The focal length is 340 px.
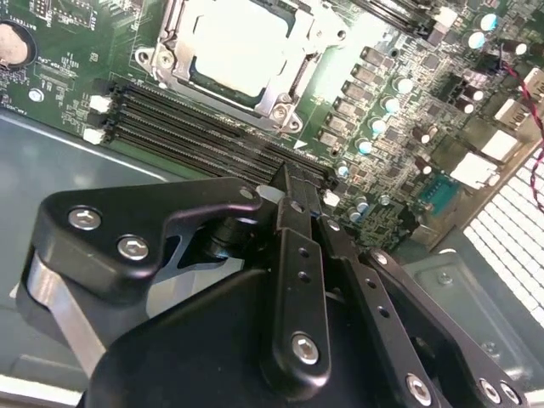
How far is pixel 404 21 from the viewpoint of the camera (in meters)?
0.176

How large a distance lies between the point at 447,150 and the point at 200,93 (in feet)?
0.501

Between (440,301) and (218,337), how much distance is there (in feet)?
0.500

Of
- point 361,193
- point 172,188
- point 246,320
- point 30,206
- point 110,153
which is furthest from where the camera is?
point 361,193

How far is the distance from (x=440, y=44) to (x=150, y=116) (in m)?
0.170

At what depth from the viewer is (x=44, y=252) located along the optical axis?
66 mm

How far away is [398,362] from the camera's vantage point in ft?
0.223

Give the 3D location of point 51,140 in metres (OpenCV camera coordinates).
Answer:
(-0.131, -0.037, 0.199)

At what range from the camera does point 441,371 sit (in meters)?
0.087

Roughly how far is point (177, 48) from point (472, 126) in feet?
0.577

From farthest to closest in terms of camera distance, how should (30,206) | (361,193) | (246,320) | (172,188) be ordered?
(361,193), (30,206), (172,188), (246,320)

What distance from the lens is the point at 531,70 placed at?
0.586ft

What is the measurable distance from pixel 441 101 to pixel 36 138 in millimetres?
239

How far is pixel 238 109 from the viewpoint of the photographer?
200 millimetres

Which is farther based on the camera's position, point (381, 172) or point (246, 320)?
point (381, 172)

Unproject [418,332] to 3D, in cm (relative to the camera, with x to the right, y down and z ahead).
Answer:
(4.3, 3.8, 9.7)

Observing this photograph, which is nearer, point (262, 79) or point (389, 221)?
point (262, 79)

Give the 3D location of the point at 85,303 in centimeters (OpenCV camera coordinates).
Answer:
(-3.6, 2.0, 6.5)

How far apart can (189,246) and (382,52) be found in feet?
0.502

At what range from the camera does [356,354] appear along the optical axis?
0.075 meters

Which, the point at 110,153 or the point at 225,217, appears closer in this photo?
the point at 225,217

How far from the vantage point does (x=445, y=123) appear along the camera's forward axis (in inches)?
8.17

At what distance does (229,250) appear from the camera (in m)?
0.109
